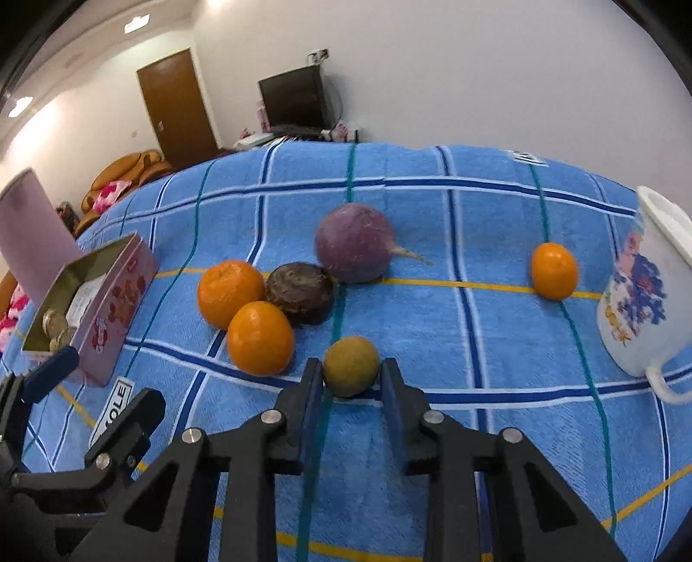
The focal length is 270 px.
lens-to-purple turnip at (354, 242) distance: 14.7 cm
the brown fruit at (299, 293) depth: 15.0 cm
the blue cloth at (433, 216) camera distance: 18.0 cm
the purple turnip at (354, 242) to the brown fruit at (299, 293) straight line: 4.2 cm
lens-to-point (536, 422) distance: 9.9 cm
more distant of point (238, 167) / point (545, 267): point (238, 167)
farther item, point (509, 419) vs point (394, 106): point (394, 106)
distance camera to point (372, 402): 12.3 cm
